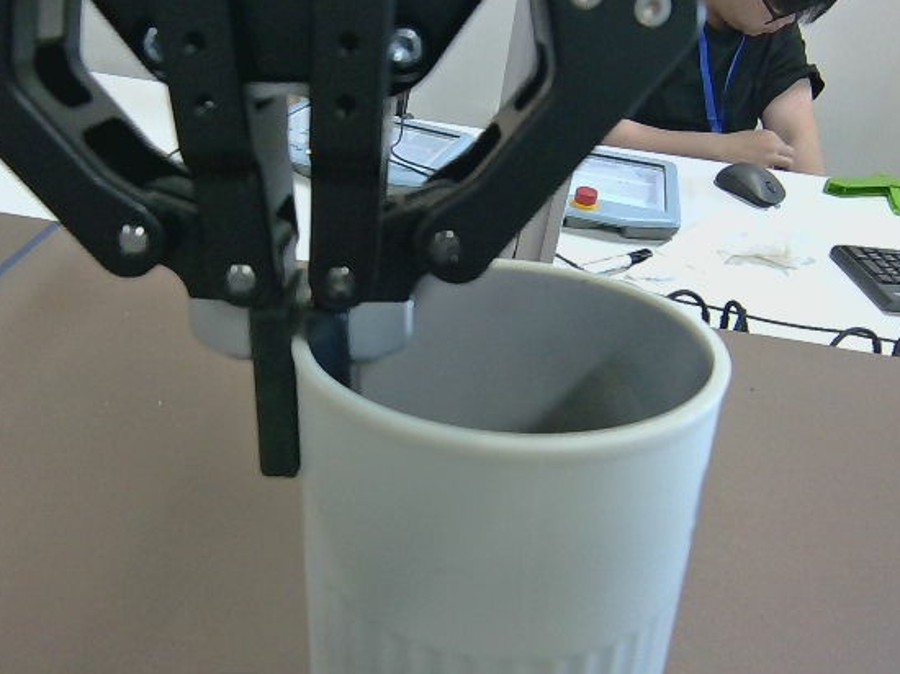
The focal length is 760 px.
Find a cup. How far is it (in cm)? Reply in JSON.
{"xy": [503, 480], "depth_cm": 12.3}
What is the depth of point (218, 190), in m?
0.13
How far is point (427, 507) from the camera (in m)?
0.13
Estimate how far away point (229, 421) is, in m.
0.48
